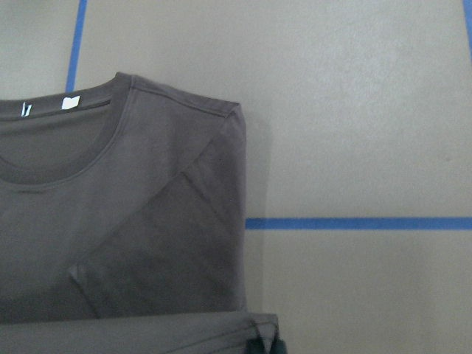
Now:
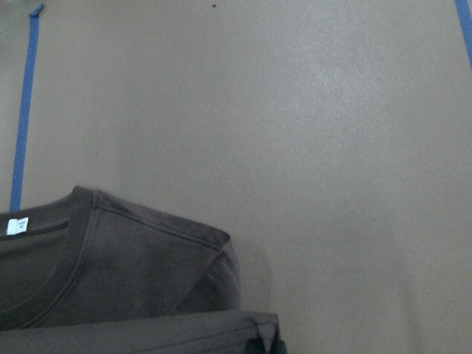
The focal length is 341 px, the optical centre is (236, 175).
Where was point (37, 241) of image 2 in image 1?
[85, 114]
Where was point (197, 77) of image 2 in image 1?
out of view
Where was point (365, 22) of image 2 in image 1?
out of view
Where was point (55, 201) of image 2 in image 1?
[101, 84]
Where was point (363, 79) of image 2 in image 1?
out of view
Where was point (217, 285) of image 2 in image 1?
[228, 145]
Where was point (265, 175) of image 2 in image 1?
[274, 63]
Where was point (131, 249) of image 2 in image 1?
[160, 119]
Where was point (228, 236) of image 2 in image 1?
[240, 109]
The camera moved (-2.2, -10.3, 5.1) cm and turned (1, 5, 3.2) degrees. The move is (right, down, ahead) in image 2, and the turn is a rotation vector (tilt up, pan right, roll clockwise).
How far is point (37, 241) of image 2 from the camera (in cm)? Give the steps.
In image 1: (85, 114)
Lens distortion: small
Without the rotation = (85, 114) rotated by (-1, -5, -3.2) degrees = (45, 127)
Disparity in y = 127 - 241 = -114 px
Pixels from centre = 127 - 175 = -48 px
Depth = (focal length * move down - pixels from centre * move ahead) / disparity = (341 * (-10.3) - (-48) * 5.1) / (-114) = (-3512.3 - (-244.8)) / (-114) = -3267.5 / (-114) = 28.7 cm
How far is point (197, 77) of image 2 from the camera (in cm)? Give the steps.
In image 1: out of view, so can't triangulate
Depth by eye ~ 30.8 cm
